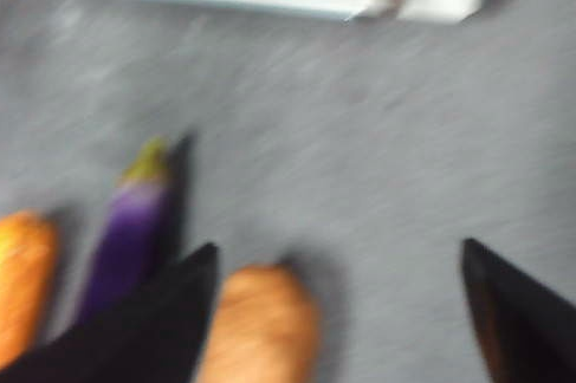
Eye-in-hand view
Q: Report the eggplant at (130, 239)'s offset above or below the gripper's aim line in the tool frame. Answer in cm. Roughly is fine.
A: down by 11 centimeters
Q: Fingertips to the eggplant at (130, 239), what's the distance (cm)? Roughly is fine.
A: 26 centimeters
